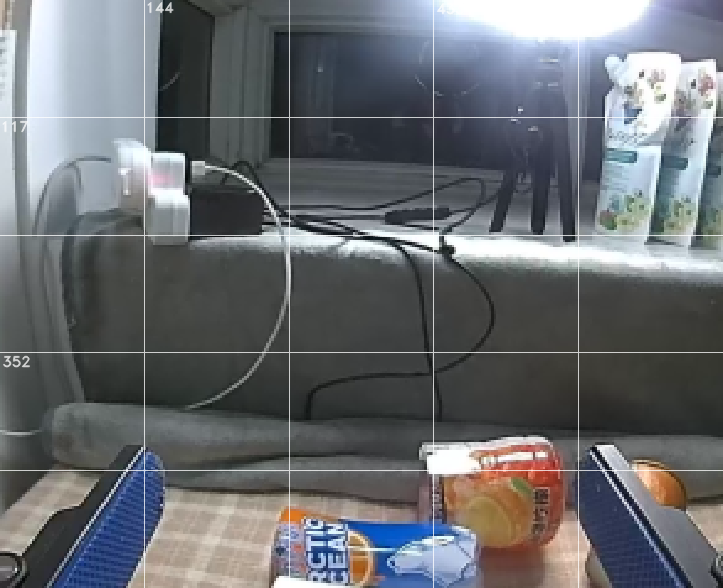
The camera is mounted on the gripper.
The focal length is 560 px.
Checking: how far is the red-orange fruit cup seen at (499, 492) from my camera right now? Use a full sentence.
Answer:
In camera coordinates, the red-orange fruit cup seen at (499, 492) has a depth of 35.2 cm.
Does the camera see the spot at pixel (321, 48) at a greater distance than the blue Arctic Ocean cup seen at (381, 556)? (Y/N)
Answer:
Y
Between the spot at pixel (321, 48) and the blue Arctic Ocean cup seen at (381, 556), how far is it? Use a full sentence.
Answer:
The blue Arctic Ocean cup seen at (381, 556) and the spot at pixel (321, 48) sit about 109.5 cm from each other.
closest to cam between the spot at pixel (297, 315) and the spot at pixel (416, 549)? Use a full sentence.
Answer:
Between the spot at pixel (297, 315) and the spot at pixel (416, 549), the one that comes first in depth is the spot at pixel (416, 549).
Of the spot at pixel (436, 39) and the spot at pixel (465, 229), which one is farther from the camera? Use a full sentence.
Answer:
Looking at the spot at pixel (465, 229) and the spot at pixel (436, 39), the one further back is the spot at pixel (436, 39).
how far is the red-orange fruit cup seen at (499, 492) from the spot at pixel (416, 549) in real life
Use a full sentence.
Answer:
From the spot at pixel (416, 549) to the red-orange fruit cup seen at (499, 492) it is 7.9 cm.
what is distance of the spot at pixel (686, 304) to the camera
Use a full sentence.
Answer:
The spot at pixel (686, 304) sits 43.0 cm from the camera.
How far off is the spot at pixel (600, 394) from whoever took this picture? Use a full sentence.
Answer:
The spot at pixel (600, 394) lies at roughly 45.7 cm from the camera.
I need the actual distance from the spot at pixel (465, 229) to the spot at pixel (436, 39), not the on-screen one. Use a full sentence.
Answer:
The segment joining the spot at pixel (465, 229) and the spot at pixel (436, 39) has a length of 78.6 cm.
